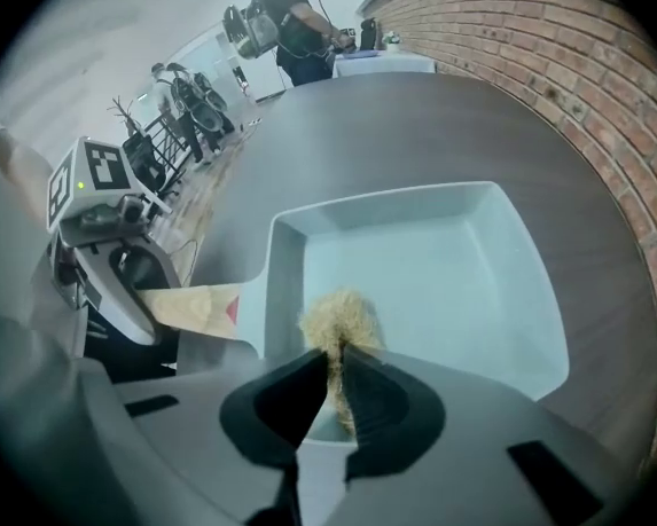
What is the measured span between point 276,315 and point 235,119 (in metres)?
4.222

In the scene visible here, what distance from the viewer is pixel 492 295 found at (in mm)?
108

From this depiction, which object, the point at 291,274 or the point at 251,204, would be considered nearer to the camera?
the point at 291,274

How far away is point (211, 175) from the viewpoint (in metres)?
1.818

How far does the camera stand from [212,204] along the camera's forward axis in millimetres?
1527

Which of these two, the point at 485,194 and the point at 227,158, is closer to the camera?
the point at 485,194

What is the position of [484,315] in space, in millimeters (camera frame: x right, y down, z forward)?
(122, 42, 104)

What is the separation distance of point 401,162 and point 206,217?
1834 millimetres

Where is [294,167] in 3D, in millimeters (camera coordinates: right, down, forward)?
(-50, -136, 227)

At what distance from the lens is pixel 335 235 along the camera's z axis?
6.43 inches

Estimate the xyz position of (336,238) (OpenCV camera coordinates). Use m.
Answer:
(0.008, -0.023, 0.162)

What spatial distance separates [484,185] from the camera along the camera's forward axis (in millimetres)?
110

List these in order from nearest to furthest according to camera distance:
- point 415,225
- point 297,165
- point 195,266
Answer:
point 415,225, point 195,266, point 297,165

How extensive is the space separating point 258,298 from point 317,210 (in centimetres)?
8.3

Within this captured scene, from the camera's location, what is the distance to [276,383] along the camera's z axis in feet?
0.205

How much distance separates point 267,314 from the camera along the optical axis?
11.5cm

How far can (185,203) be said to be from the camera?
5.661ft

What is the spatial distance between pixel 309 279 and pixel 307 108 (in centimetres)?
42.0

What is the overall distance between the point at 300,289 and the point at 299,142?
0.822ft

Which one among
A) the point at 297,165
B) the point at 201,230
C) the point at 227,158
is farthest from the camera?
the point at 227,158

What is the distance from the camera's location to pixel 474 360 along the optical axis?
0.311 feet

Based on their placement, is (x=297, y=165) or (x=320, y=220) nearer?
(x=320, y=220)

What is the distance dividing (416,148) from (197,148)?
310.3cm
